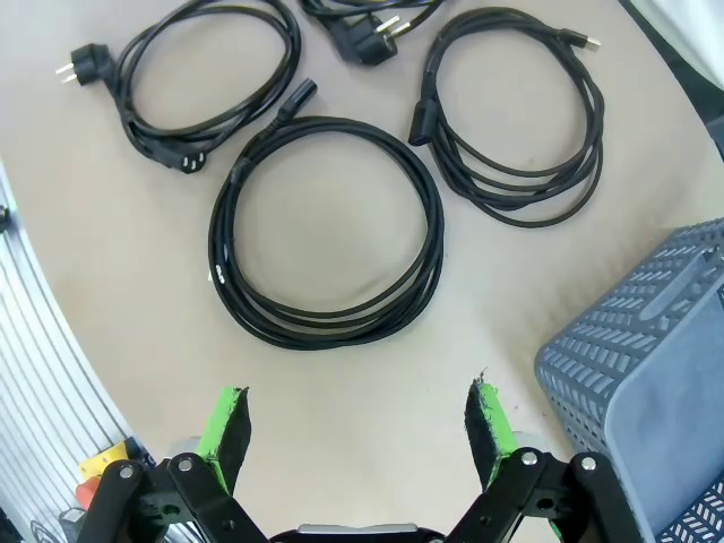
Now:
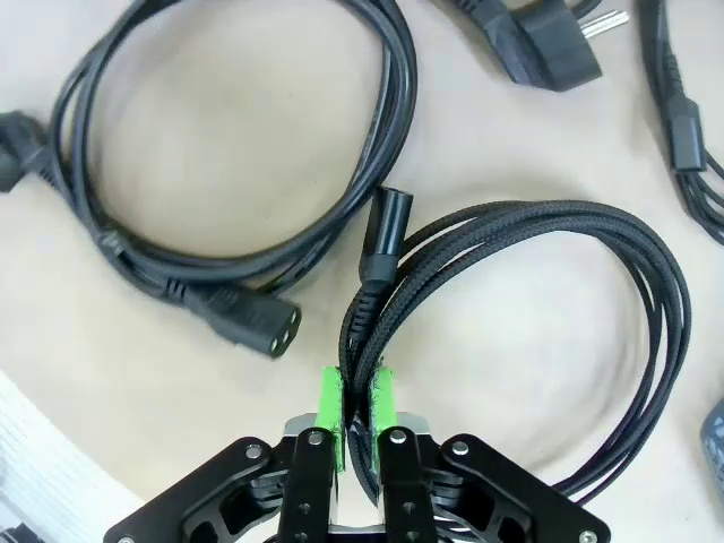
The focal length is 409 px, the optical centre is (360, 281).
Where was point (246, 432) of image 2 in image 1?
[158, 253]
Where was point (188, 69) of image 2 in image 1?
[195, 45]
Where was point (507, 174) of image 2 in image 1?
[338, 109]
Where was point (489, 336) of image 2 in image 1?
[316, 203]
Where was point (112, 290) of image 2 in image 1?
[117, 150]
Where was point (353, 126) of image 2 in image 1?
[263, 79]
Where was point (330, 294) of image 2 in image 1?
[230, 162]
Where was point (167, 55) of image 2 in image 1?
[187, 37]
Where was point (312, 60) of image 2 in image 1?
[252, 48]
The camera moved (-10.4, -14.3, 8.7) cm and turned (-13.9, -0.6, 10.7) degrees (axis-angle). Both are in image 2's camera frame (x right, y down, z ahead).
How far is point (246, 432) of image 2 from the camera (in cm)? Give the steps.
Same point in image 1: (158, 253)
Lens distortion: too large to triangulate
Depth ≈ 19.9 cm
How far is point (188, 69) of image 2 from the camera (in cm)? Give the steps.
Same point in image 1: (195, 45)
Lens distortion: too large to triangulate
Depth ≈ 14.6 cm
